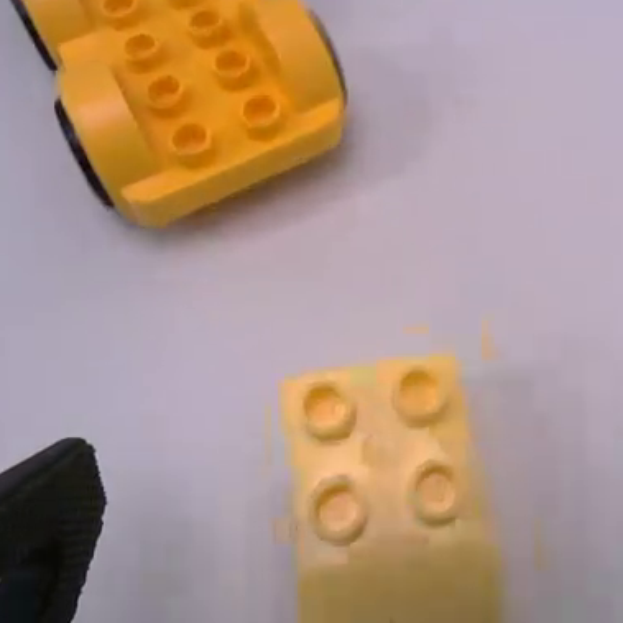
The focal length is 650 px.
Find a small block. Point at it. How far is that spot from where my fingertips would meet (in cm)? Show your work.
Where the fingertips would meet: pixel (409, 472), depth ≈ 9.5 cm
Small block: pixel (390, 576), depth ≈ 9.6 cm
Forward = object depth - fingertip depth = 9.6 - 9.5 = 0.1 cm
Right of the fingertips ≈ -0.3 cm
Down from the fingertips ≈ 1.6 cm
Distance = sqrt(forward^2 + right^2 + down^2) = sqrt(0.1^2 + (-0.3)^2 + 1.6^2) = 1.6 cm
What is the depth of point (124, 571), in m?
0.12
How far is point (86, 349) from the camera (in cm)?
13.9
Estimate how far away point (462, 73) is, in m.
0.18
